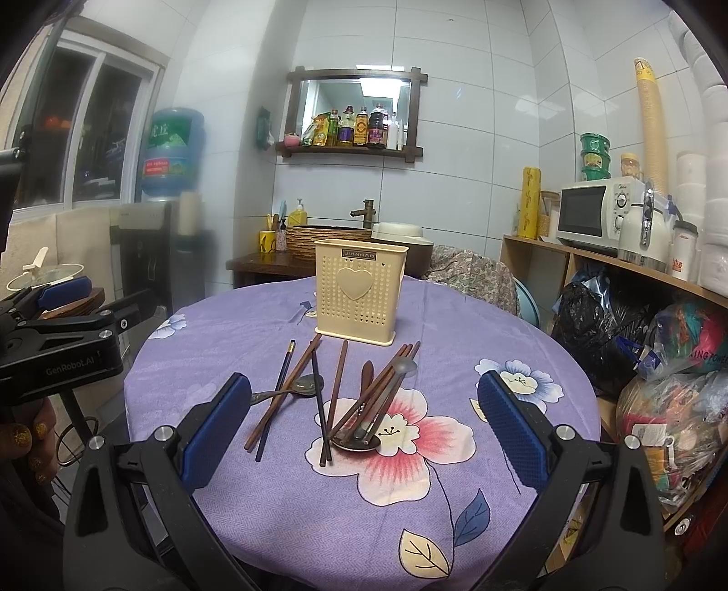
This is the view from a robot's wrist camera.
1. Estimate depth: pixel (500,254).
139 cm
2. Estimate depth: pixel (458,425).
26 cm
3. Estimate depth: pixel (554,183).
109 cm
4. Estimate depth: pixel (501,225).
135 cm
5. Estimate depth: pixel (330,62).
119 cm
